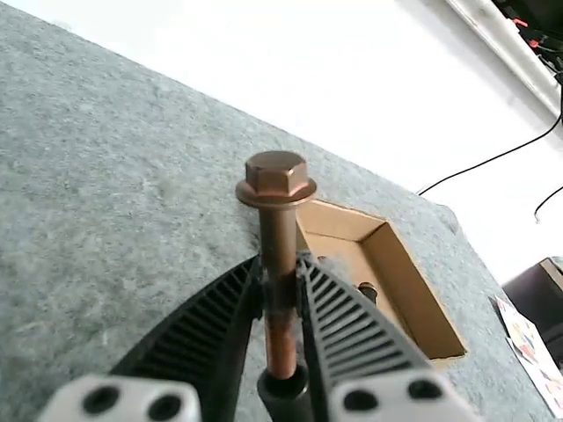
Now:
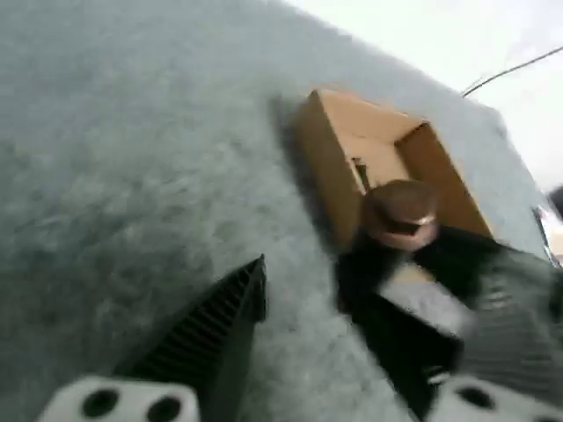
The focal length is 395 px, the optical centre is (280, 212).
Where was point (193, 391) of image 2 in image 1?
on the gripper
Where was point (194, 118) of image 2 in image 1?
[172, 222]
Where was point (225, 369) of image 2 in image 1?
on the gripper
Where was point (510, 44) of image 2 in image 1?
[454, 151]
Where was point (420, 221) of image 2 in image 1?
moved
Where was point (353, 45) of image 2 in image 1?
[316, 153]
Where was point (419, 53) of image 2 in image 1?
[375, 159]
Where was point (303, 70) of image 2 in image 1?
hidden
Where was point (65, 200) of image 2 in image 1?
[45, 307]
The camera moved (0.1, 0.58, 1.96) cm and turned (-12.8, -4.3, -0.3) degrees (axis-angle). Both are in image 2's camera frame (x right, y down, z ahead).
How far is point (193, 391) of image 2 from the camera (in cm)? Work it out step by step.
In image 1: it moves with the camera, so can't triangulate
Depth by eye ≈ 7.7 cm
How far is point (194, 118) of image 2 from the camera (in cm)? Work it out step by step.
In image 1: (172, 222)
Lens distortion: small
Without the rotation = (172, 222) rotated by (12.8, 4.3, 0.3) degrees = (202, 133)
Parallax in y = 133 − 118 = 15 px
Pixels from centre = 133 − 212 = -79 px
Depth = (focal length × move down − pixels from centre × move ahead) ÷ parallax = (395 × 0.58 − (-79) × 1.96) ÷ 15 = (229.1 − (-154.84)) ÷ 15 = 383.94 ÷ 15 = 25.6 cm
